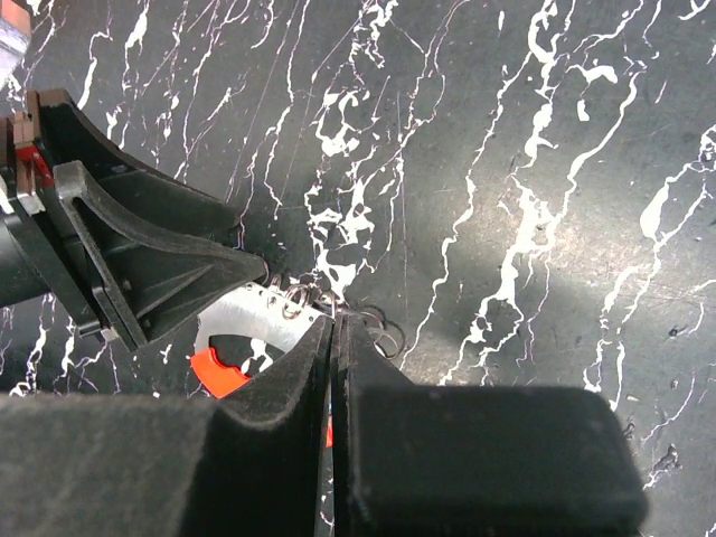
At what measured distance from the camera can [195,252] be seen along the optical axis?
224mm

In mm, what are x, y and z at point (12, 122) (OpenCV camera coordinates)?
(-156, -68, 197)

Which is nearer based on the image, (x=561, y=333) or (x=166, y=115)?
(x=561, y=333)

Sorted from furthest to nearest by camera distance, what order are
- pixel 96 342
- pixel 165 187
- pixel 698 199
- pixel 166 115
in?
pixel 96 342 → pixel 166 115 → pixel 165 187 → pixel 698 199

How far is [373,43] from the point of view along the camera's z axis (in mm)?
268

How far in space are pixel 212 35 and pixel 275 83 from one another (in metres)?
0.07

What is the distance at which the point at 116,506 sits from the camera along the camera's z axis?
0.095 ft

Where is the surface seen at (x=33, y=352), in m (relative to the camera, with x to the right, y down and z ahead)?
(-0.279, 0.069, 0.373)

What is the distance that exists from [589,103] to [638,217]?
0.07 meters

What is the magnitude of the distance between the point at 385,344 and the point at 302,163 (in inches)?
4.97

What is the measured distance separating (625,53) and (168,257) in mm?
255

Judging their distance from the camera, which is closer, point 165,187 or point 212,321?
point 165,187

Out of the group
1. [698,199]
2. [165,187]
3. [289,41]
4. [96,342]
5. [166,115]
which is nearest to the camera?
[698,199]

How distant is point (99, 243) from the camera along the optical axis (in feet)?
0.62

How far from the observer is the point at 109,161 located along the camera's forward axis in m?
0.23

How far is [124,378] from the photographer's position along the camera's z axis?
1.109 feet

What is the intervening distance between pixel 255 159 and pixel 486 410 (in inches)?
11.34

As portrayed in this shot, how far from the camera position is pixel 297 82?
11.25 inches

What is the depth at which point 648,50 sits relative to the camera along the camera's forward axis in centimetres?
22.0

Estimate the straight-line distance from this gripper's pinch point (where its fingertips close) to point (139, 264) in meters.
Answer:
0.12

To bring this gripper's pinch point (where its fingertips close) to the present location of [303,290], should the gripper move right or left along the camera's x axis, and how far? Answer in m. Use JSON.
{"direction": "left", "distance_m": 0.027}

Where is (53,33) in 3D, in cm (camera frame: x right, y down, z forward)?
(-25.3, -19.8, 36.1)

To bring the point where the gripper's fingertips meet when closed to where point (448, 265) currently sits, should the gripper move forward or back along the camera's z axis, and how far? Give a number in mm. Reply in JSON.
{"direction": "forward", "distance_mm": 105}

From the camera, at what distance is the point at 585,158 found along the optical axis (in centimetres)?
23.0

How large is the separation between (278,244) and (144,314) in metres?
0.10

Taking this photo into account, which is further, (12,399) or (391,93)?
(391,93)

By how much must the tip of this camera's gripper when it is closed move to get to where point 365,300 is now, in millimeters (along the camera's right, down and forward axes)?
(12, 0, 122)
